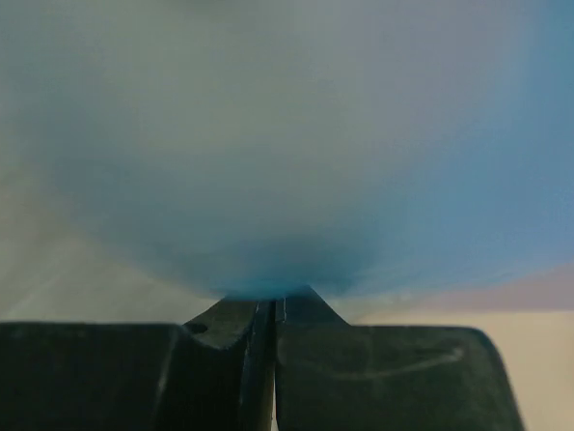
Q1. Looking at this photo, what's the depth of point (98, 378)?
A1. Roughly 3.2 centimeters from the viewpoint.

Q2. Give the depth of point (416, 408) relative to the camera.
A2. Roughly 3.0 centimeters from the viewpoint.

Q3. How far does point (460, 345) lie from the point of view of this shot?
A3. 3.2 centimeters.

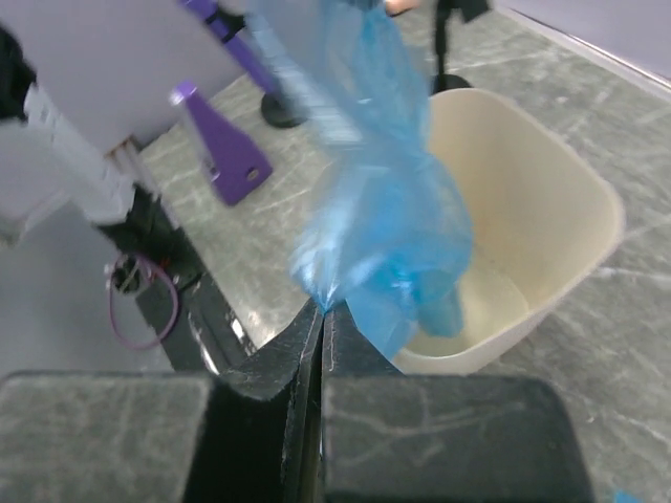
Q4. Looking at this photo, what's the depth of point (57, 83)?
A4. Roughly 70.8 centimeters from the viewpoint.

Q5. Give the depth of point (578, 313) relative to the camera.
A5. Roughly 50.6 centimeters from the viewpoint.

Q6. How far does point (104, 478) lie from the point of view of this shot?
A6. 2.9 centimeters.

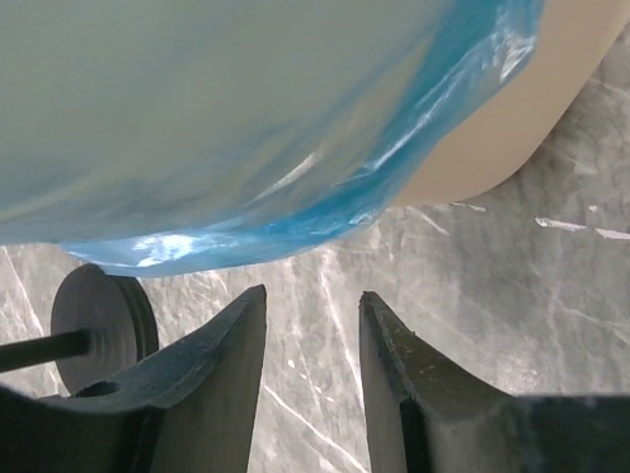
Q7. Looking at this photo, what's the depth of point (194, 416)?
A7. Roughly 7.6 centimeters from the viewpoint.

Q8. Give the depth of point (617, 70) relative to the camera.
A8. Roughly 18.2 centimeters from the viewpoint.

Q9. How far does point (295, 266) lie from the point of view of this shot?
A9. 27.0 centimeters.

